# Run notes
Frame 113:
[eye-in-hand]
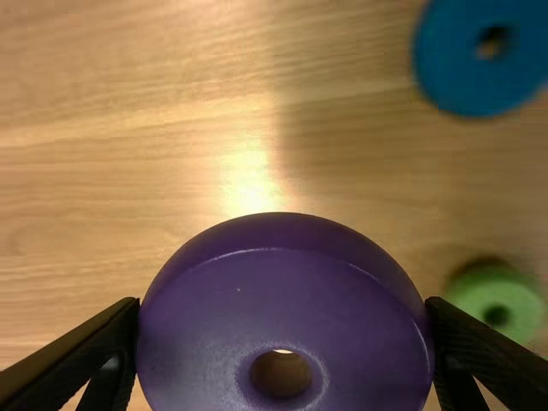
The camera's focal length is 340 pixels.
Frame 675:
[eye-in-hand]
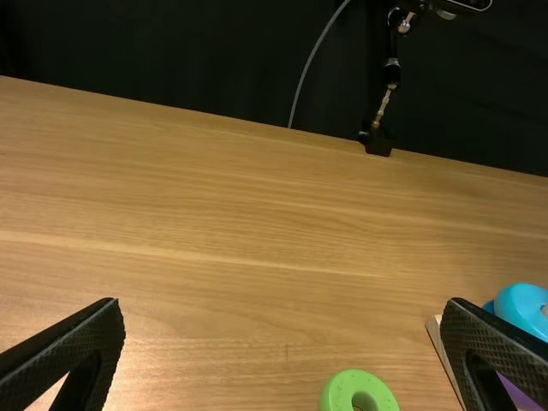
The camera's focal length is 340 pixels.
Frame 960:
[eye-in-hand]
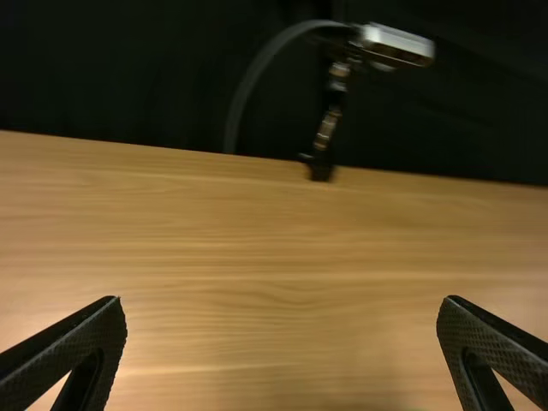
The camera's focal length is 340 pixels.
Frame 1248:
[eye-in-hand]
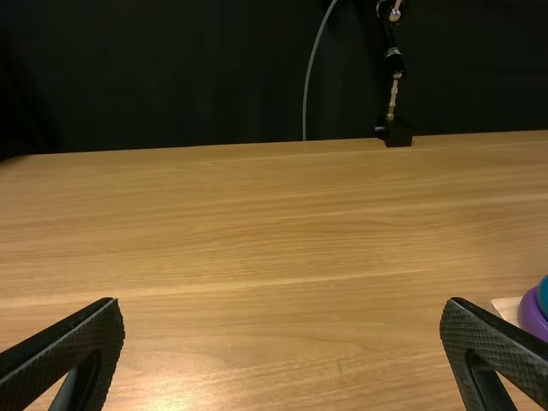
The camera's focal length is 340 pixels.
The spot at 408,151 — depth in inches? approx. 22.6 inches
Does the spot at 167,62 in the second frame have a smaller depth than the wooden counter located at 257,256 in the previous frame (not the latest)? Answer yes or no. no
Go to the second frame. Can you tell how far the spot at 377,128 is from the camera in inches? approx. 24.6 inches
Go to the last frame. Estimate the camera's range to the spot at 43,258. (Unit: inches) approx. 13.6 inches
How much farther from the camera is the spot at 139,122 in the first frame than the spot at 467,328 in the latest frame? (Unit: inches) 5.1 inches
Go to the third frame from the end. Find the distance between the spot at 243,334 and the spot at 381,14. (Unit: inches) approx. 23.4 inches
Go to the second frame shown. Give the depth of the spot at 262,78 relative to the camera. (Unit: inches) approx. 25.3 inches
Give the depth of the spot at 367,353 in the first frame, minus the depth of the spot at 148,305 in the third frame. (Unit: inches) -12.0 inches
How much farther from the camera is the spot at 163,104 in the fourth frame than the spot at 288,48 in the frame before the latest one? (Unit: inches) 3.8 inches
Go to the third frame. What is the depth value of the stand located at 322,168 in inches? approx. 22.9 inches
